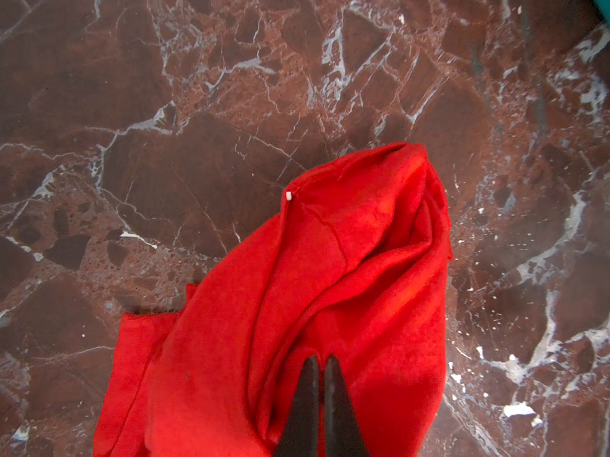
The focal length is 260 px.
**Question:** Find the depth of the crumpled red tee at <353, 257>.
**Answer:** around 136 mm

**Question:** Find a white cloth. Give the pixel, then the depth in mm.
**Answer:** not in view

